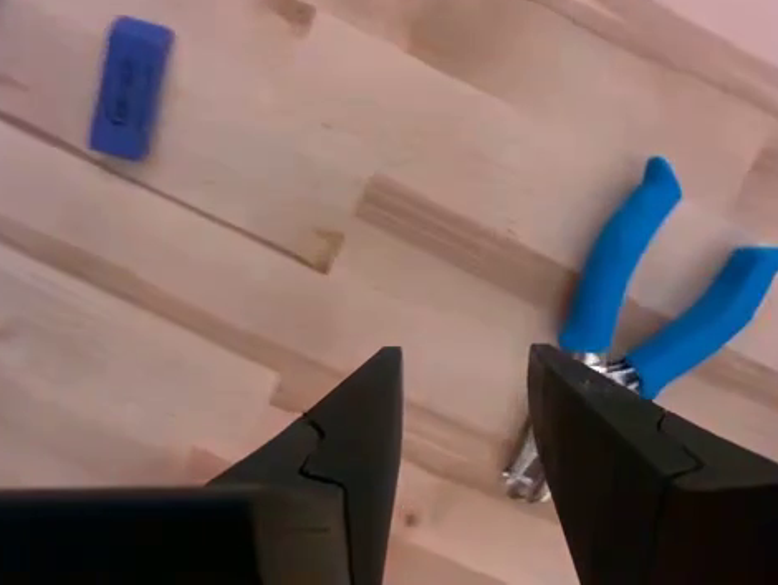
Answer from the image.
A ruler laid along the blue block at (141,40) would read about 50 mm.
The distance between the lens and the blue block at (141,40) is 193 mm.
